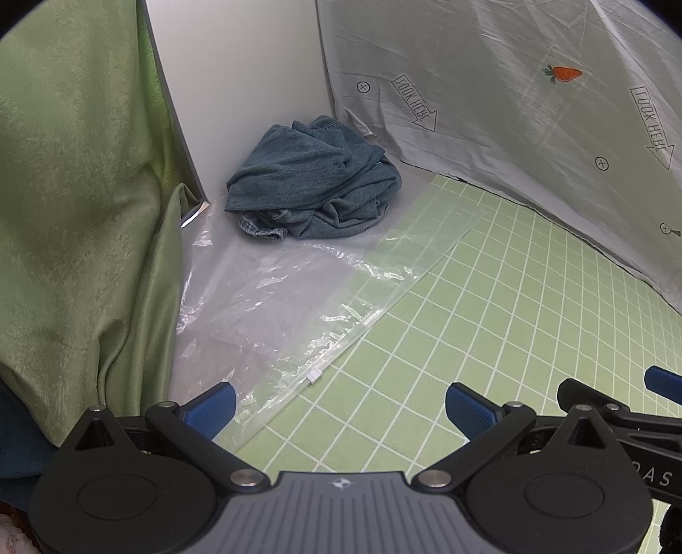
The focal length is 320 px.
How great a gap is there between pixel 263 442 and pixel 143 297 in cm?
21.4

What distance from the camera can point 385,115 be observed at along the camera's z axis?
1.934 feet

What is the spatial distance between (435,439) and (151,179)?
0.537 m

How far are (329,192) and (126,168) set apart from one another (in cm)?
30.7

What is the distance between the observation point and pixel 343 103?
0.598m

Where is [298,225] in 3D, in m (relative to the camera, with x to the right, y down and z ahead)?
(-0.059, -0.116, 0.435)

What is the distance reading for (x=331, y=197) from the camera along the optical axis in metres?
0.441

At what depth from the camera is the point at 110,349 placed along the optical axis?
0.304 meters

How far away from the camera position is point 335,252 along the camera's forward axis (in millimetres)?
431

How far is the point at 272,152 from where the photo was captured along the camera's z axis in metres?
0.444

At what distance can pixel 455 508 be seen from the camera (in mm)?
49

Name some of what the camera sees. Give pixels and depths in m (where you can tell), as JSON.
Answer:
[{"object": "white panel", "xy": [239, 85], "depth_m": 0.402}, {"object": "grey printed sheet", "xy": [511, 85], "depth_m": 0.389}, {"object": "clear plastic bag", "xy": [299, 290]}, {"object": "desk", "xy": [489, 324], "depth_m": 0.365}, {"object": "blue garment", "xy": [313, 179], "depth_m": 0.419}]

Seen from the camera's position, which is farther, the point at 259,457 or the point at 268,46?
the point at 268,46

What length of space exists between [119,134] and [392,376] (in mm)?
447

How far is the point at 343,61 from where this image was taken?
52.6 cm

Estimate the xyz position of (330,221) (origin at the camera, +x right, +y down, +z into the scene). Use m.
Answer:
(-0.014, -0.122, 0.438)

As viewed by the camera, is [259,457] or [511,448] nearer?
[511,448]
